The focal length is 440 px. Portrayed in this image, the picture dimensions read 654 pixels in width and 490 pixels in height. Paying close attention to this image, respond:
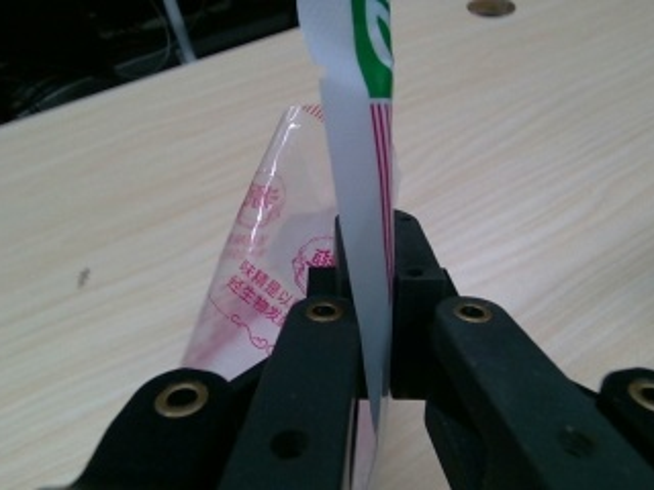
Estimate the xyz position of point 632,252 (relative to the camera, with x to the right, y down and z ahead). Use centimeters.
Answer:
(18.0, 0.4, 25.3)

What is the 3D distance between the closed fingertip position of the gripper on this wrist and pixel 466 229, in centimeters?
18.0

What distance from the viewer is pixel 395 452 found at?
0.199 meters

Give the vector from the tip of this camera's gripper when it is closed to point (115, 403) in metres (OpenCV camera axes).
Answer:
(-0.122, 0.074, 0.115)

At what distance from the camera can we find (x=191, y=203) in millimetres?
313

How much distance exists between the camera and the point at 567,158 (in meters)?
0.307

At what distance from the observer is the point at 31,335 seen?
0.256 m

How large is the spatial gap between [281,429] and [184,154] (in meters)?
0.327

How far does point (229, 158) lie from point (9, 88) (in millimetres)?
1476

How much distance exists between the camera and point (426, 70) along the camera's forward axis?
1.288ft

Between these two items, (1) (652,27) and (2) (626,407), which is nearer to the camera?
(2) (626,407)

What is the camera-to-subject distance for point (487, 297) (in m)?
0.244

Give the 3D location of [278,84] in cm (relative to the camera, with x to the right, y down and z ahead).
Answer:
(-4.3, -14.4, 39.9)

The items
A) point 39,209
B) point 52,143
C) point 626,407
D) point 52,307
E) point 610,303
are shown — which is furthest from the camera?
point 52,143

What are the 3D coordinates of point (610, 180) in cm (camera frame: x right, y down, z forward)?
(19.1, -4.3, 29.0)

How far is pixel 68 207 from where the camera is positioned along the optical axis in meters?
0.321

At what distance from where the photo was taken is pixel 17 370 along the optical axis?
0.799 feet

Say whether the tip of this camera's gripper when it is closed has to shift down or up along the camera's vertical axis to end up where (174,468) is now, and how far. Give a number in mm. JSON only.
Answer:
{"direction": "down", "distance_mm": 18}

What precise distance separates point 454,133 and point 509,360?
0.981 ft

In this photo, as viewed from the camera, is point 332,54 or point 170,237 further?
point 170,237

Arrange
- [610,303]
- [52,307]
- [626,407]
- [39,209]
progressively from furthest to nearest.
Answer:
[39,209]
[52,307]
[610,303]
[626,407]

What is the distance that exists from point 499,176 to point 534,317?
0.361 ft

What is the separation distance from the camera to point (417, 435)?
20.2cm

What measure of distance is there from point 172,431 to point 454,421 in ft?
0.140

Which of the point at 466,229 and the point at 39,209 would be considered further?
the point at 39,209

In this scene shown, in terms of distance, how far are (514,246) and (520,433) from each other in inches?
9.25

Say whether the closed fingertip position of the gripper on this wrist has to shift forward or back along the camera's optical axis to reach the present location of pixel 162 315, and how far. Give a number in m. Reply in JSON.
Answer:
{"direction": "forward", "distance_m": 0.145}
